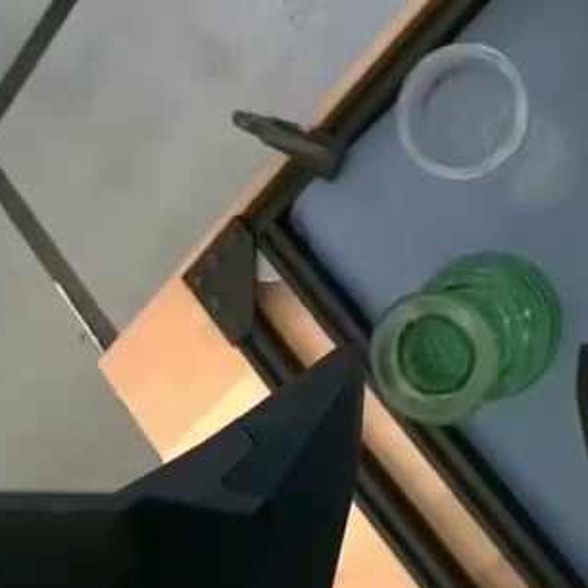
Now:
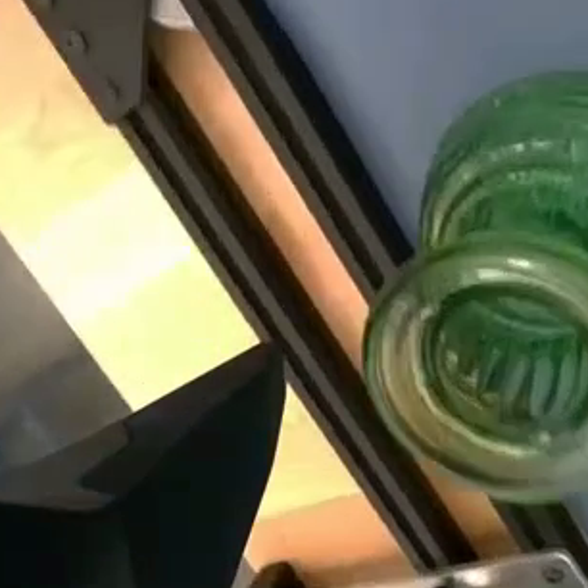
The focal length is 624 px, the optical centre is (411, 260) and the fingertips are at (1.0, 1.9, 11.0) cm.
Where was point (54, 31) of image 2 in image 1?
[204, 299]
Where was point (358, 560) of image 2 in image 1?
out of view
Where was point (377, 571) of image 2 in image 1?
out of view
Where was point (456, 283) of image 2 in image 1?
[407, 322]
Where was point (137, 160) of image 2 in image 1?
[249, 365]
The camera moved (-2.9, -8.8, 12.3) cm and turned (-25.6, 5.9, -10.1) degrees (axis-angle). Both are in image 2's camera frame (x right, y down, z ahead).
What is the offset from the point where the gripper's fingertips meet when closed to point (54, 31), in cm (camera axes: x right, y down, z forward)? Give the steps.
In image 1: (204, 299)
Lens distortion: small
With the camera's turn undone = (204, 299) rotated by (25.6, -5.9, 10.1) degrees = (129, -47)
Shift in y = -47 - 31 = -78 px
Pixels from centre = -47 - 260 = -307 px
Depth = (focal length * move down - pixels from centre * move ahead) / shift = (624 * (-8.8) - (-307) * 12.3) / (-78) = (-5491.2 - (-3776.1)) / (-78) = -1715.1 / (-78) = 22.0 cm
Right of the camera: about -12.8 cm
Down from the camera: about -8.1 cm
Offset = (right, down, depth) - fingertips = (-12.8, -8.1, 22.0) - (1.0, 1.9, 11.0) = (-13.8, -10.0, 11.0) cm
Between the fingers? no
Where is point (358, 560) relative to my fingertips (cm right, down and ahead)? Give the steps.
In image 1: out of view, so can't triangulate
Estimated depth: about 29.7 cm
Right of the camera = (x - centre x) * depth / focal length = (358 - 411) * 29.7 / 624 = -2.5 cm
Down from the camera = (y - centre y) * depth / focal length = (560 - 260) * 29.7 / 624 = 14.3 cm
Offset = (right, down, depth) - fingertips = (-2.5, 14.3, 29.7) - (1.0, 1.9, 11.0) = (-3.5, 12.4, 18.7) cm
Between the fingers? no
